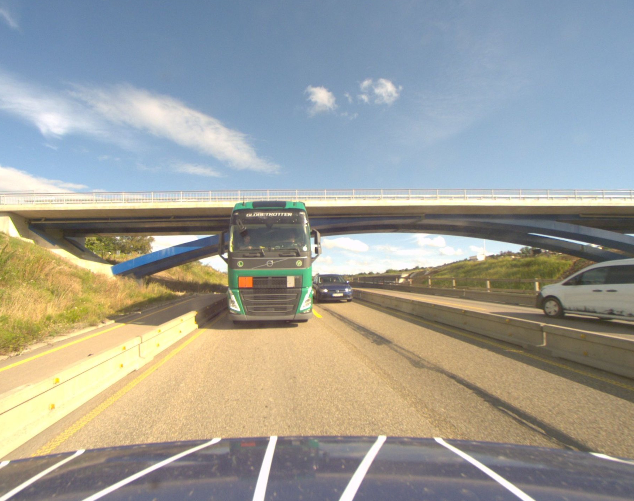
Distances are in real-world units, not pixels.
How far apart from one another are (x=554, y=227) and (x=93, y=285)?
39.5 metres

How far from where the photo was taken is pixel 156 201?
1030 inches

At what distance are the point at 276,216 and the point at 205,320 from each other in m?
4.18

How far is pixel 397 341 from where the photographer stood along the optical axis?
7.59 m

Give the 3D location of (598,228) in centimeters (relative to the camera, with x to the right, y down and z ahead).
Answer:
(2645, -188, 3510)

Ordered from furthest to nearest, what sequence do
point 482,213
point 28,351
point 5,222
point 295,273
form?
point 482,213, point 5,222, point 295,273, point 28,351

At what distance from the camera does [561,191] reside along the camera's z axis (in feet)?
106

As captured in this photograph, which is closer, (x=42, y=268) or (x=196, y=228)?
(x=42, y=268)

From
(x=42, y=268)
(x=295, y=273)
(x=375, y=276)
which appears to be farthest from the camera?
(x=375, y=276)

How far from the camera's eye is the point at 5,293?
34.8 feet

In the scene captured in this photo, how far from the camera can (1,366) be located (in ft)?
17.2

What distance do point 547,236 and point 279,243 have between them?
39.0 meters

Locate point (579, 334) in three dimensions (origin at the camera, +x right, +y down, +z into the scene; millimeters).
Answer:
(6237, 2086, 8583)

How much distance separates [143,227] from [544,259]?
214 ft

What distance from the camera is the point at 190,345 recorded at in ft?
23.6

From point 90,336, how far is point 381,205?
24725 millimetres

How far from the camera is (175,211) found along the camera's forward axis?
26.9 metres

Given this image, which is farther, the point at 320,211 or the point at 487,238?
the point at 487,238

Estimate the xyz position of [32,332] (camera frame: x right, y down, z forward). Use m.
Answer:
(-6.93, 1.97, 6.79)

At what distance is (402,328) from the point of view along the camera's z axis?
929 cm

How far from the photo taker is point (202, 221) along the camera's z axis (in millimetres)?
28927

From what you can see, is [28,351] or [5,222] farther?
[5,222]

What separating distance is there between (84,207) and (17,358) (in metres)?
24.2
